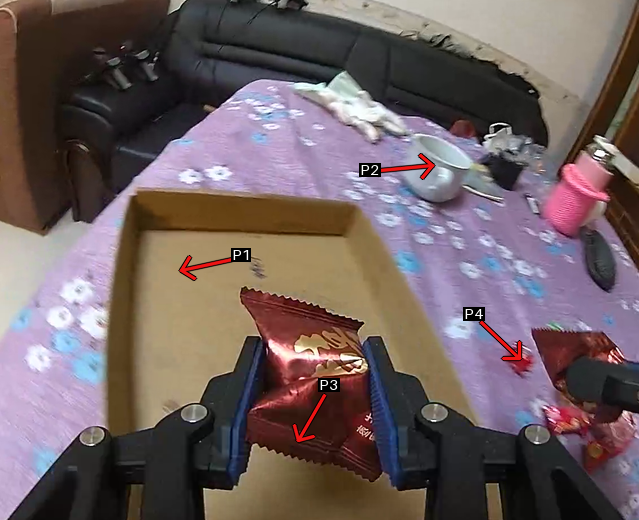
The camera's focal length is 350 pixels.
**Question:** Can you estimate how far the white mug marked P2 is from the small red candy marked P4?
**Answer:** 0.247m.

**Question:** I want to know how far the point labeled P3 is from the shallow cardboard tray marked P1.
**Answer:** 0.194m.

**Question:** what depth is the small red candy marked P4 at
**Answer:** 0.269m.

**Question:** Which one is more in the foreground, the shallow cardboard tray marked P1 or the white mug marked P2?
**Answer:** The shallow cardboard tray.

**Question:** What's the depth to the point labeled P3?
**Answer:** 0.092m.

